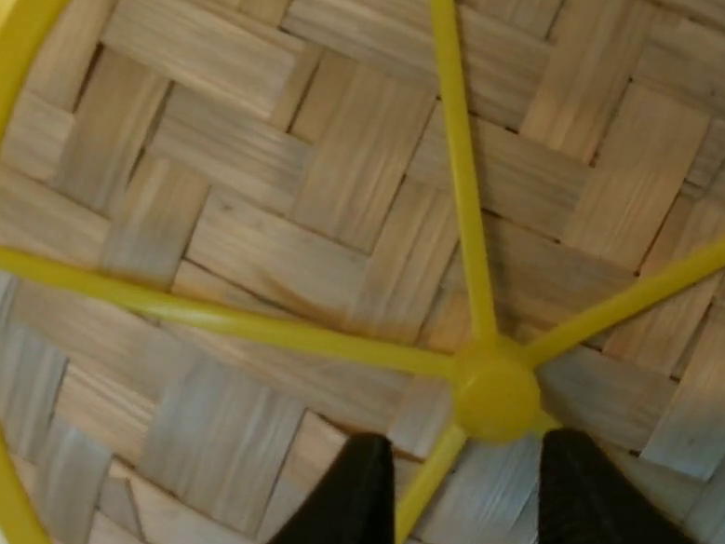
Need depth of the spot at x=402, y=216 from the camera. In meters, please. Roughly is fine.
0.16 m

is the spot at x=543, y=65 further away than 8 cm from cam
yes

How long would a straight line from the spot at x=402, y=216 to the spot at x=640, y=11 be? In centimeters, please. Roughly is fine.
6 cm

